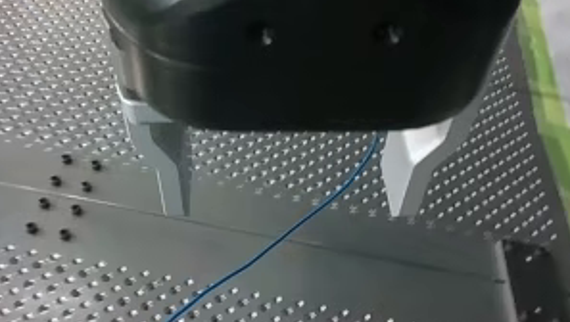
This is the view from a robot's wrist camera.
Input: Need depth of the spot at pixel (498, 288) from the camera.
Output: approx. 0.568 metres
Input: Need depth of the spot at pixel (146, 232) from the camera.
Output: approx. 0.535 metres
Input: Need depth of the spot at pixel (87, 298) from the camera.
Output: approx. 0.477 metres
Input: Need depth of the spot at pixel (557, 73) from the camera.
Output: approx. 0.861 metres
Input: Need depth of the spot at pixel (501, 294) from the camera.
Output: approx. 0.564 metres
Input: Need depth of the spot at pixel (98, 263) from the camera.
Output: approx. 0.504 metres
